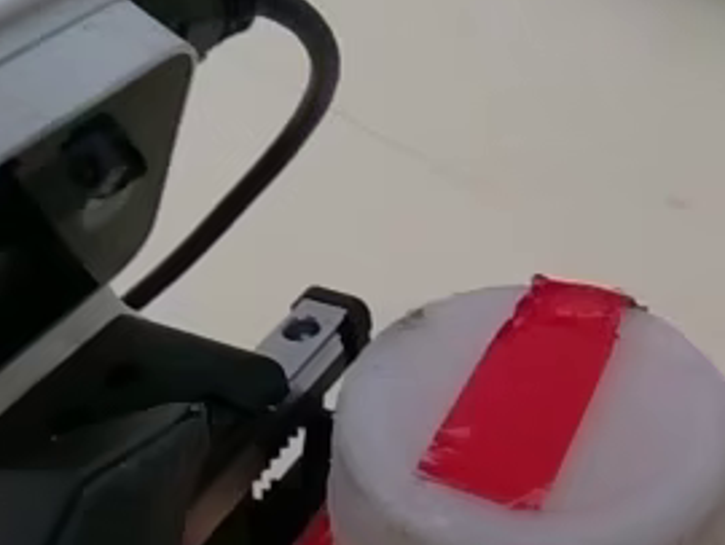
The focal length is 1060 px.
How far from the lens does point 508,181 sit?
469 mm

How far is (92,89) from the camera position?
0.377 ft

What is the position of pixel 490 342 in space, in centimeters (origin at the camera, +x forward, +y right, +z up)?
(11.1, 1.4, -0.7)

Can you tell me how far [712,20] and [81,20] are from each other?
21.48 inches

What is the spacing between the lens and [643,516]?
91mm

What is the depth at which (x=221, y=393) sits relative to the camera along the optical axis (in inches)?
5.96

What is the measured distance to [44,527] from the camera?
72 millimetres

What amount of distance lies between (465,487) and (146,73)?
5.8cm

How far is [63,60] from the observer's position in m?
0.116

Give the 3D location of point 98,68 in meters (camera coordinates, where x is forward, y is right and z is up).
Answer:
(0.117, -0.028, 0.022)

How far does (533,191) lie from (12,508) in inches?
15.81

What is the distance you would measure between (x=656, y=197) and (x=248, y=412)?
0.341 metres

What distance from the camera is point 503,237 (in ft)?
1.426

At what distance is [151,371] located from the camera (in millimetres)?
154

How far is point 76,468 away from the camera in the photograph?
8.0 cm

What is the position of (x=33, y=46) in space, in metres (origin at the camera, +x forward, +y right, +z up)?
(0.116, -0.034, 0.024)
